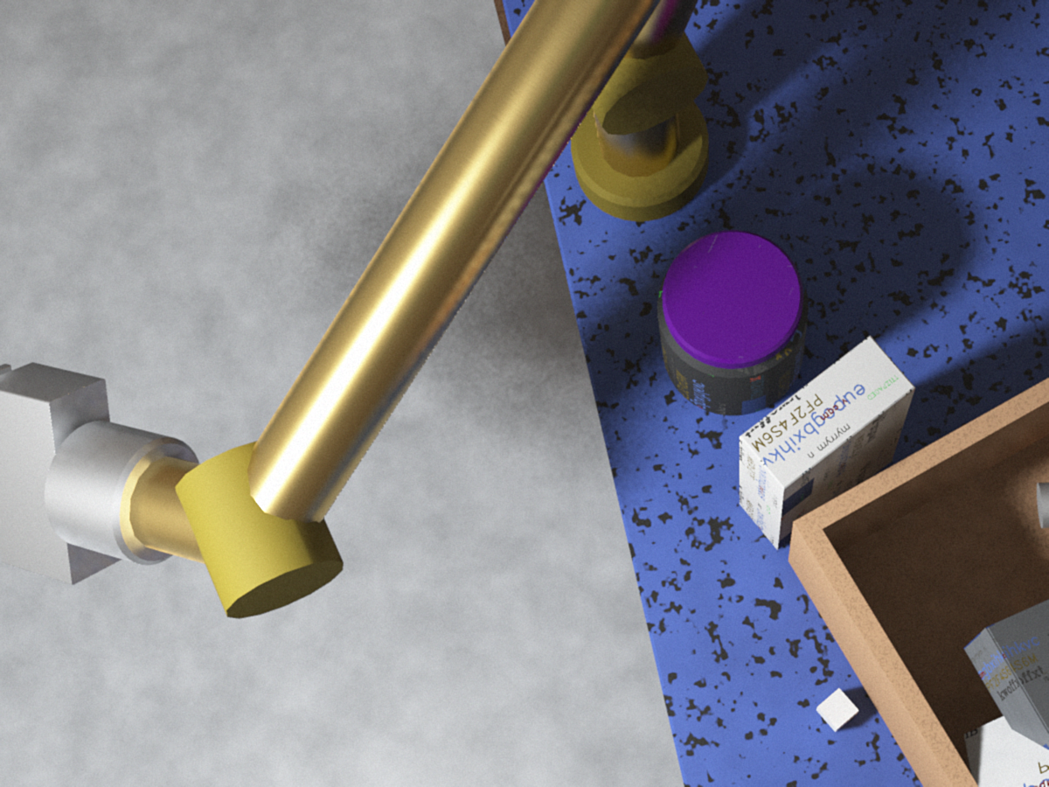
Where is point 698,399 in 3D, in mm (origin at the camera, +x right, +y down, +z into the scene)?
(107, 4, 1239)

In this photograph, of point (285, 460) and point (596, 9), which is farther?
point (285, 460)

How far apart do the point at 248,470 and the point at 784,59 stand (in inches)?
19.37

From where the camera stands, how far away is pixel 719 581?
1233mm

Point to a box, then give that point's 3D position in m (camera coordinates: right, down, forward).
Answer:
[823, 440], at (0.159, 0.025, 1.073)

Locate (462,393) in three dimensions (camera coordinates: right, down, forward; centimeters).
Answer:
(-6.3, 0.0, 206.0)

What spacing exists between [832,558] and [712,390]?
0.471ft

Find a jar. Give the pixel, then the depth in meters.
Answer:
(732, 322), 1.157 meters

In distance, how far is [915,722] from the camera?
1.08 m

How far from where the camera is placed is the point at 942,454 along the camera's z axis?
111.8 cm

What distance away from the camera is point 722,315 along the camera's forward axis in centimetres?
115.9

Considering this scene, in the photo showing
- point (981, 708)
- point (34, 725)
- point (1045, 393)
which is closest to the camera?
point (1045, 393)

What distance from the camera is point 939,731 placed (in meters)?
1.08

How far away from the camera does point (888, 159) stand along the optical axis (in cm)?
129.3

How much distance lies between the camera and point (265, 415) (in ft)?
6.81

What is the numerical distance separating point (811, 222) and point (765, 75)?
106 mm

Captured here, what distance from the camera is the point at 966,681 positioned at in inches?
47.22

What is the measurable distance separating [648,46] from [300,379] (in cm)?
26.6

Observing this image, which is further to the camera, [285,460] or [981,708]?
[981,708]
